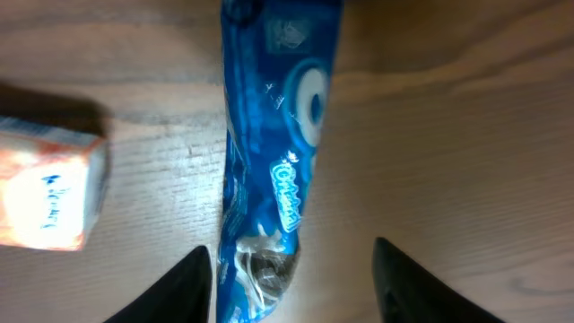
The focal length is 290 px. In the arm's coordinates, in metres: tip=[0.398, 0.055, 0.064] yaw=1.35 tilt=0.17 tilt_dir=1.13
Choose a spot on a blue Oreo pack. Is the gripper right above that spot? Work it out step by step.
Blue Oreo pack: at (280, 31)
Spot straight below the gripper: (271, 204)
Error right in the picture ~ 0.004 m
Error up in the picture ~ 0.069 m
Picture right, in the arm's axes = (cos(yaw), sin(yaw)) = (cos(1.35), sin(1.35)) = (0.219, 0.976)
Picture up, in the arm's axes = (-sin(yaw), cos(yaw)) = (-0.976, 0.219)
Move = error right * picture right + error up * picture up = 0.004 * (0.219, 0.976) + 0.069 * (-0.976, 0.219) = (-0.066, 0.019) m
New position = tip + move = (0.398, 0.055) + (-0.066, 0.019) = (0.332, 0.074) m
Length of the move = sqrt((-0.066)**2 + 0.019**2) = 0.069 m
Lined up (within 0.02 m)? 0.069 >= 0.02, so no
